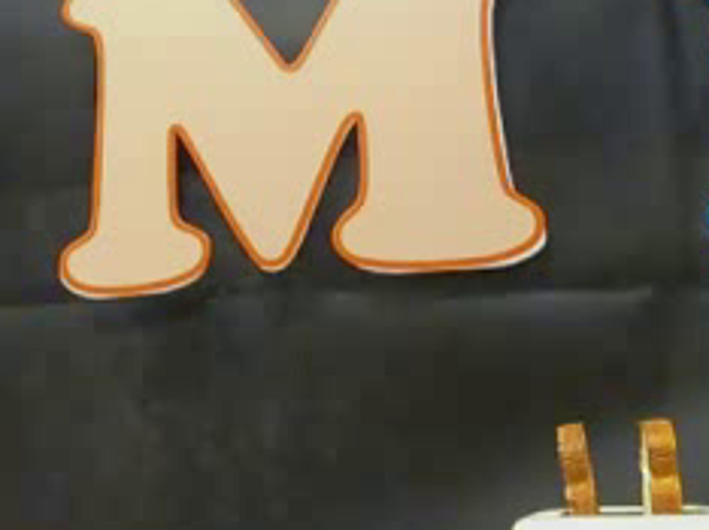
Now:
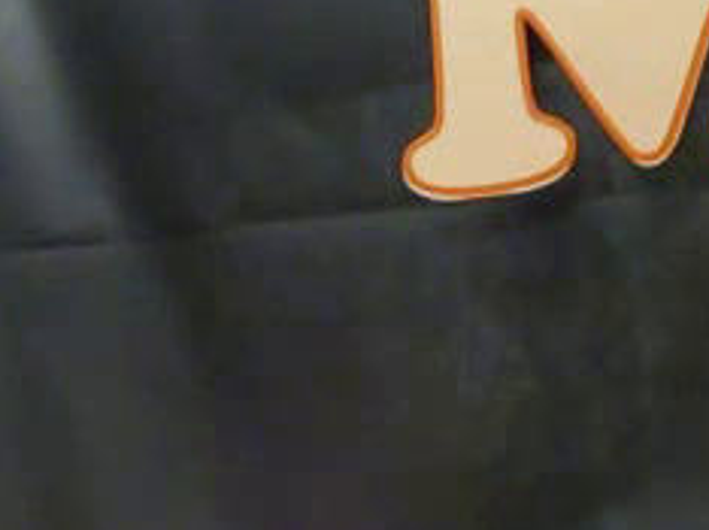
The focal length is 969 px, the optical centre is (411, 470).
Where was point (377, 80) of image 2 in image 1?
[44, 182]
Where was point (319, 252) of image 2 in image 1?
out of view
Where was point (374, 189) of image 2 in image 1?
[34, 284]
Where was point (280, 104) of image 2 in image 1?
out of view
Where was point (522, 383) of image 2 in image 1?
[155, 459]
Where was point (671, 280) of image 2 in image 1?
[288, 371]
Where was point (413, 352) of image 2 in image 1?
[61, 431]
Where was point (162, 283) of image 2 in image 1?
out of view
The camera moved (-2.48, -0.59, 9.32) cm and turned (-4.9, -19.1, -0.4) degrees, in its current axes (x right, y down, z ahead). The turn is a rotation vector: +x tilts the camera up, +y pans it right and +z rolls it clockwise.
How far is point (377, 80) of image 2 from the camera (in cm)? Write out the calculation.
Same point in image 1: (44, 182)
Lens distortion: too large to triangulate
Depth by eye: about 69.7 cm
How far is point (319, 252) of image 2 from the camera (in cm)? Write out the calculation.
Same point in image 1: out of view, so can't triangulate
Depth by eye: about 75.4 cm
